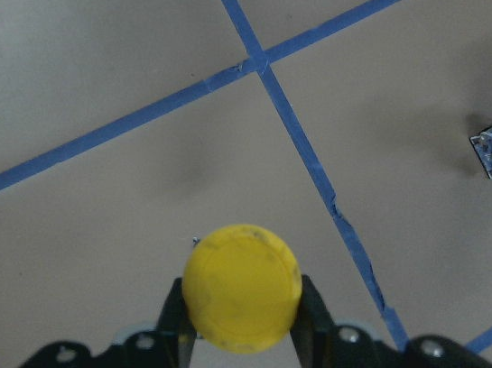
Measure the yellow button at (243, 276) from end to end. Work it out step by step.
True size: about 4.0 cm
Edges: (226, 349), (256, 227)
Size in pixels = sqrt((256 - 226)^2 + (349 - 227)^2) = 126 px
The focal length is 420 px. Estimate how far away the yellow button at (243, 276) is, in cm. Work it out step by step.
Distance from the camera = focal length * true size / size in pixels = 420 * 4.0 / 126 = 13.3 cm
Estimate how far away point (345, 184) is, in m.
0.279
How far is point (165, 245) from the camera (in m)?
0.265
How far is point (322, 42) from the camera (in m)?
0.287
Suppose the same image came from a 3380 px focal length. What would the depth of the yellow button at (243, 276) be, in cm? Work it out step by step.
Distance from the camera = focal length * true size / size in pixels = 3380 * 4.0 / 126 = 107.3 cm
